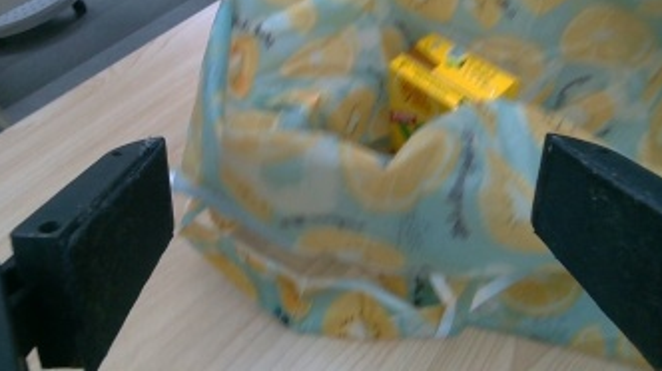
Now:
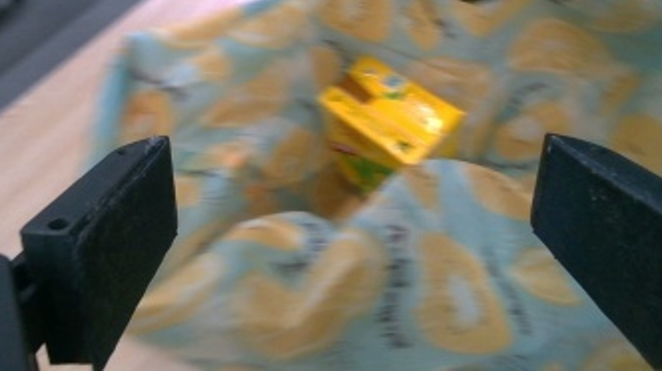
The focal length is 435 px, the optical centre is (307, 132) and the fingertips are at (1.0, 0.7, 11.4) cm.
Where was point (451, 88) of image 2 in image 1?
[507, 65]
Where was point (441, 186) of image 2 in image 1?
[500, 120]
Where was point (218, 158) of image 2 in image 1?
[296, 98]
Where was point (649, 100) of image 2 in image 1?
out of view
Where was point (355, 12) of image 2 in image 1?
out of view
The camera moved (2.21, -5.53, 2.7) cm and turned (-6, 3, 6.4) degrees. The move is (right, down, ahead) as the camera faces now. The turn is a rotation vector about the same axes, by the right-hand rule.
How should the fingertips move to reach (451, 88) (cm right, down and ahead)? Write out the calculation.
Match in image 1: (507, 65)
Lens distortion: small
Corrected for the turn = (507, 65) rotated by (6, -3, -6.4) degrees = (473, -1)
Parallax in y = -1 - 88 = -89 px
Pixels from centre = -1 - 132 = -133 px
Depth = (focal length × move down - pixels from centre × move ahead) / parallax = (435 × (-5.53) - (-133) × 2.7) / (-89) = (-2405.55 - (-359.1)) / (-89) = -2046.45 / (-89) = 23.0 cm
Right of the camera = (x - centre x) × depth / focal length = (451 - 307) × 23.0 / 435 = 7.6 cm
Down from the camera = (y - centre y) × depth / focal length = (88 - 132) × 23.0 / 435 = -2.3 cm
From the fingertips = (right, down, depth) - fingertips = (7.6, -2.3, 23.0) - (1.0, 0.7, 11.4) = (6.6, -3.0, 11.6) cm
Between the fingers? no
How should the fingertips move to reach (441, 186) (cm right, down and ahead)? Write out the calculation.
Match in image 1: (500, 120)
Lens distortion: small
Corrected for the turn = (500, 120) rotated by (6, -3, -6.4) degrees = (470, 55)
Parallax in y = 55 - 186 = -131 px
Pixels from centre = 55 - 132 = -77 px
Depth = (focal length × move down - pixels from centre × move ahead) / parallax = (435 × (-5.53) - (-77) × 2.7) / (-131) = (-2405.55 - (-207.9)) / (-131) = -2197.65 / (-131) = 16.8 cm
Right of the camera = (x - centre x) × depth / focal length = (441 - 307) × 16.8 / 435 = 5.2 cm
Down from the camera = (y - centre y) × depth / focal length = (186 - 132) × 16.8 / 435 = 2.1 cm
From the fingertips = (right, down, depth) - fingertips = (5.2, 2.1, 16.8) - (1.0, 0.7, 11.4) = (4.2, 1.4, 5.4) cm
Between the fingers? no
